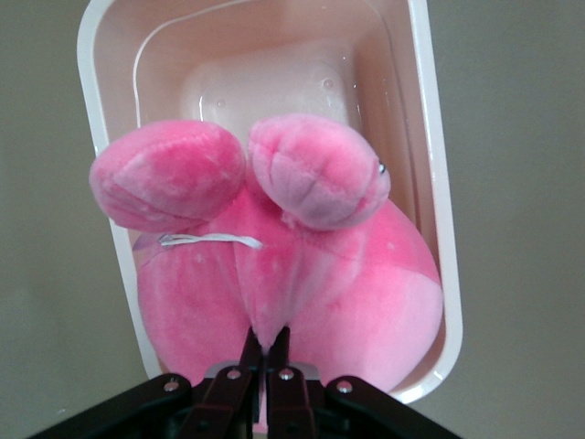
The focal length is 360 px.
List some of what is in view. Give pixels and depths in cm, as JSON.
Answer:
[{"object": "toy", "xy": [302, 265], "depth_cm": 16.7}, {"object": "box", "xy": [429, 137], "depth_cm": 23.0}]

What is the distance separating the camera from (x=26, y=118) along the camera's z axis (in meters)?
0.39

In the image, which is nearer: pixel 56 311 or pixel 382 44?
pixel 382 44

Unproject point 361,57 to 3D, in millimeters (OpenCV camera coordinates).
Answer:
(68, -166, 358)

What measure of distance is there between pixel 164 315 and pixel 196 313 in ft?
0.06

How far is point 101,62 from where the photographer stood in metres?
0.23

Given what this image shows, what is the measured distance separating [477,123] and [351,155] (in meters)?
0.27

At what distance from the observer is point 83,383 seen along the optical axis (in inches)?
16.79

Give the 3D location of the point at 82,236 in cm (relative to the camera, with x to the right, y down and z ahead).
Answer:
(-24.3, 1.8, 40.2)

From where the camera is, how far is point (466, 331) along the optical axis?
0.39 metres

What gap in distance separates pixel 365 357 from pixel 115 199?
0.446 feet

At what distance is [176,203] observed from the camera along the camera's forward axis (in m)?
0.17

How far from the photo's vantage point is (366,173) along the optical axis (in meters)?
0.16

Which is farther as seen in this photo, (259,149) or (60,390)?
(60,390)

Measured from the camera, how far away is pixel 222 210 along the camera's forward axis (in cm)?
17.9

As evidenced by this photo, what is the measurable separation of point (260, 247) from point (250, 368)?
2.32 inches

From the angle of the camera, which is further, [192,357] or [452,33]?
[452,33]

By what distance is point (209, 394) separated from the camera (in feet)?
0.35
